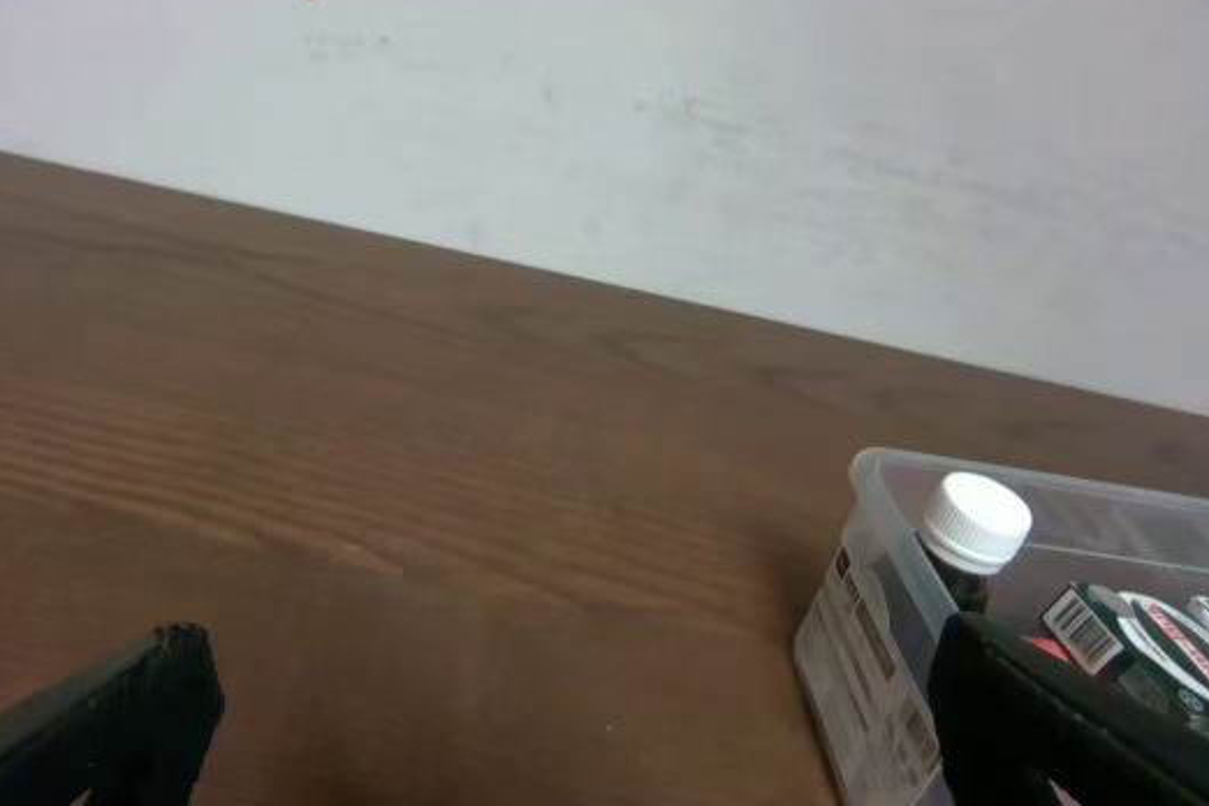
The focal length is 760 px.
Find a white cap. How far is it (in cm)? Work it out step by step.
Location: (976, 519)
Edges: (953, 566), (994, 483)
Span in pixels = √((994 − 953)² + (566 − 483)²) = 93 px
Real span ≈ 3.2 cm
Depth = focal length × real span / span in pixels = 760 × 3.2 / 93 = 26.2 cm
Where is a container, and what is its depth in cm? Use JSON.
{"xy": [1170, 547], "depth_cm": 32.0}
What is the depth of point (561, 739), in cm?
27.1
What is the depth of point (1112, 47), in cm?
50.7
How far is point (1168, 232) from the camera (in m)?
0.574
